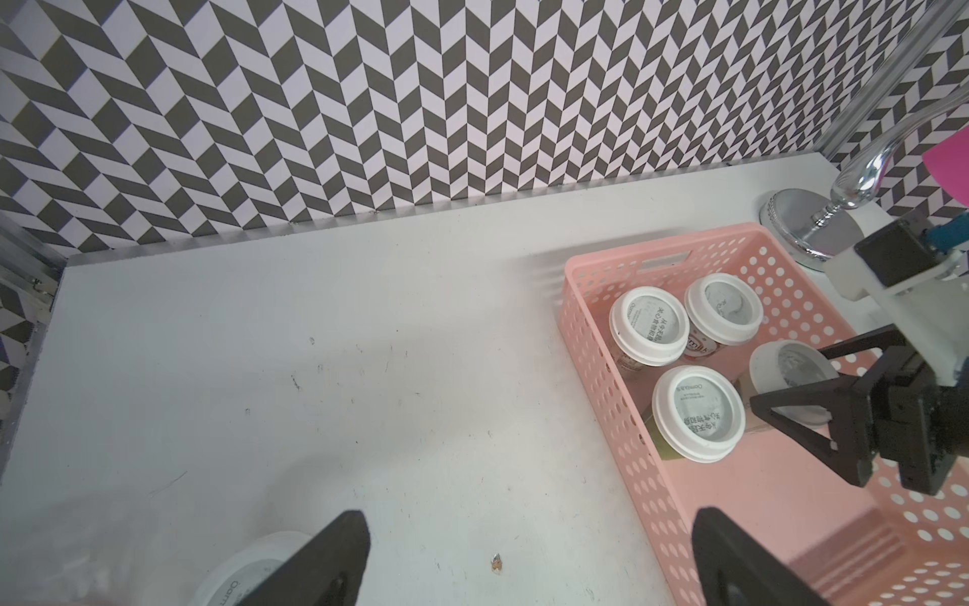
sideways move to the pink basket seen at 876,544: 0.337 m to the right
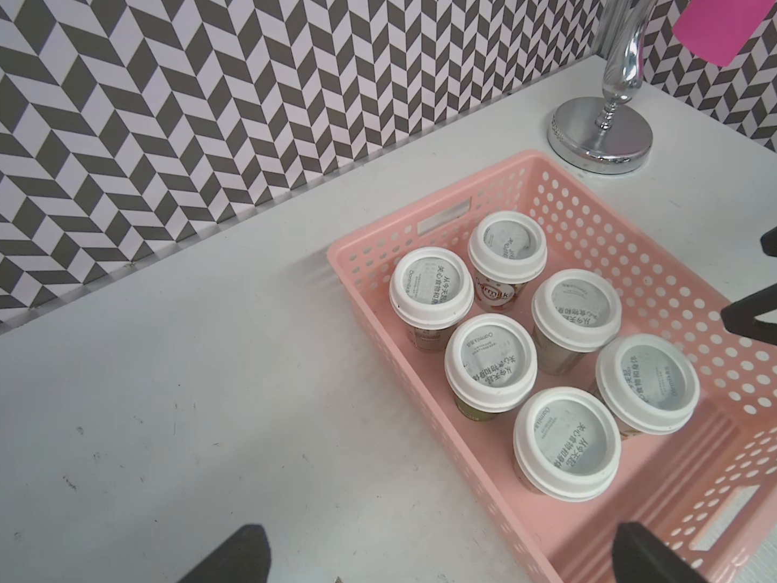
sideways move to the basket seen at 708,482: 0.233 m to the right
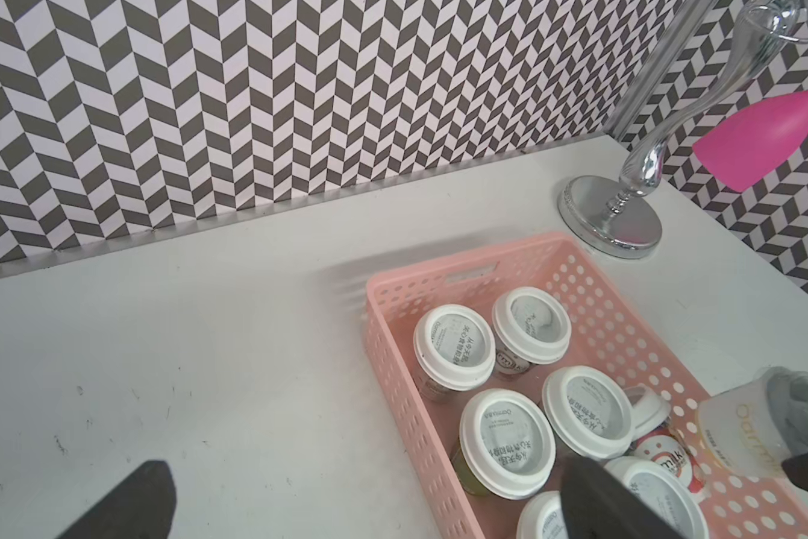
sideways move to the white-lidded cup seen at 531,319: 0.179 m to the right
